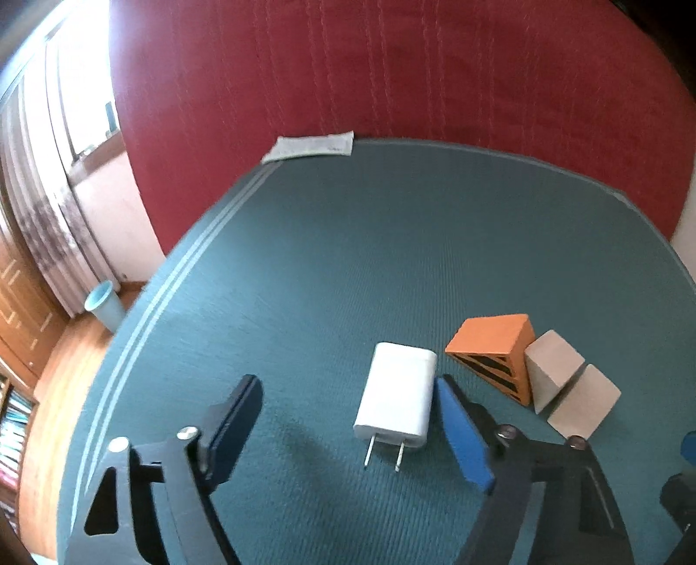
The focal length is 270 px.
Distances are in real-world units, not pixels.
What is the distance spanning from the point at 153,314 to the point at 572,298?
0.357m

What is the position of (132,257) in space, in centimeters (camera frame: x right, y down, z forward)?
(-119.6, -26.7, 110.6)

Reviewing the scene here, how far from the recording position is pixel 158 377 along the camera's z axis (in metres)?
0.150

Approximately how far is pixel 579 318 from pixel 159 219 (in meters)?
0.887

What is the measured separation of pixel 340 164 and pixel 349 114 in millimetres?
158

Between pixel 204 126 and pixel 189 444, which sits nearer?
pixel 189 444

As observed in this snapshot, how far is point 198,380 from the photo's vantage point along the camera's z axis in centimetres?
14.9

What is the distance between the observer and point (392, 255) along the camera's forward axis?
21.0 cm

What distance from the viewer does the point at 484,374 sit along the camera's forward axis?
0.434 ft

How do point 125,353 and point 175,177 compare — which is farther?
point 175,177

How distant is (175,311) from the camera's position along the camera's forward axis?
0.624 ft

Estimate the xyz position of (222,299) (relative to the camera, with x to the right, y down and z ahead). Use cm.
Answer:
(-10.0, -0.5, 19.4)

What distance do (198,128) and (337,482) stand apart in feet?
2.148

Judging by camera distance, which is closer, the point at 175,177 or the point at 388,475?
the point at 388,475

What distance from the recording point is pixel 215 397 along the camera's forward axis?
141 millimetres

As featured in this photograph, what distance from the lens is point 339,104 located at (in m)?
0.392

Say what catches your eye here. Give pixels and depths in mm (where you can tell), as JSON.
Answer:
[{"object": "red backdrop", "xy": [391, 65]}, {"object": "white charger", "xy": [398, 398], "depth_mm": 108}, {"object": "white paper sheet", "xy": [311, 146], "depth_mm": 402}]

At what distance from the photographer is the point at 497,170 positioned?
32.9cm
